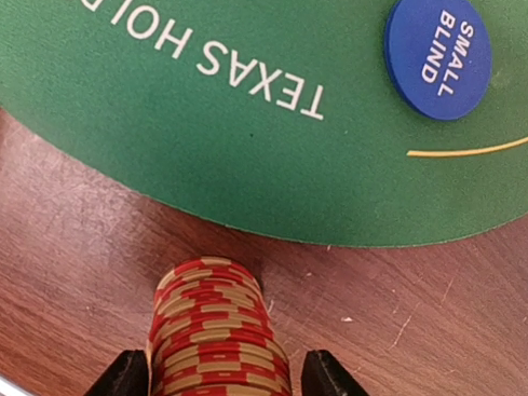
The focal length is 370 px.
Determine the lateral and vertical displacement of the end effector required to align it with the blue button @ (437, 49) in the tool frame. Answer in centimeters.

7.4 centimeters right; 8.4 centimeters up

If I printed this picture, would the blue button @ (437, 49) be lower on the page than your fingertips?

no

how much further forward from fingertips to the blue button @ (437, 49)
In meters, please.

approximately 0.052 meters

